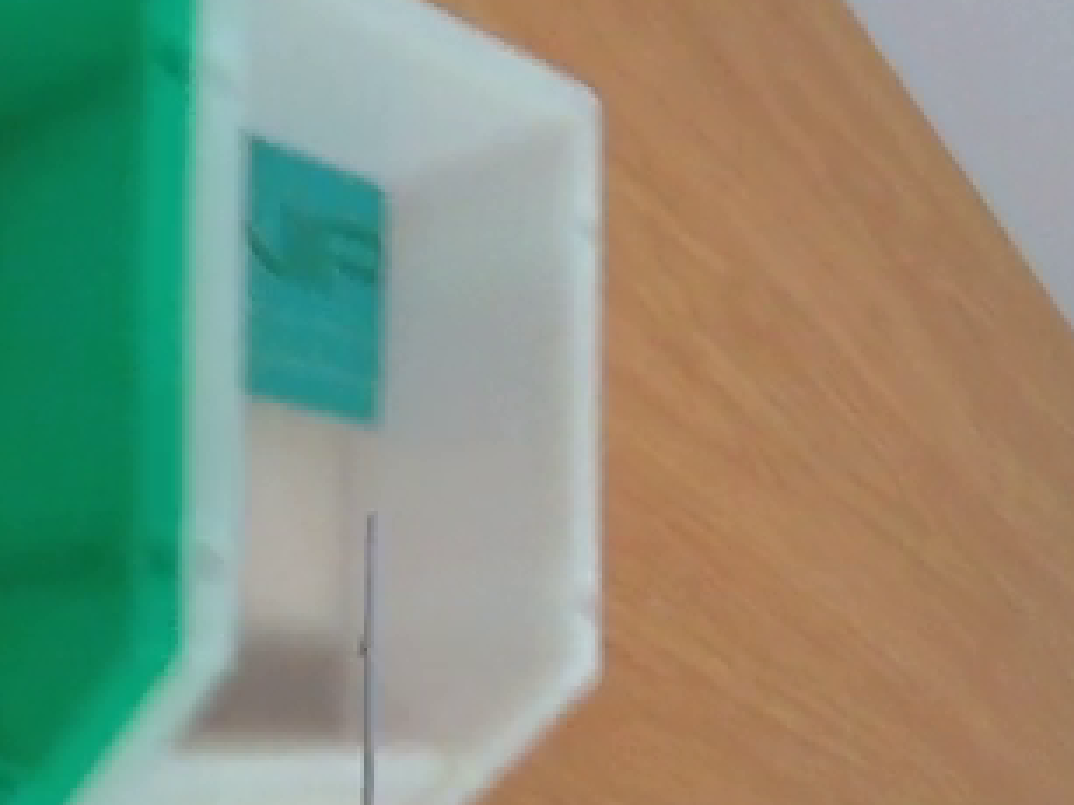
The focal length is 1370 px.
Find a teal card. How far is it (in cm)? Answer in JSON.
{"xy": [313, 271], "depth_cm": 34.5}
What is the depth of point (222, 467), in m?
0.24
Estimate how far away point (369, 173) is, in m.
0.35
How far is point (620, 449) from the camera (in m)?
0.46
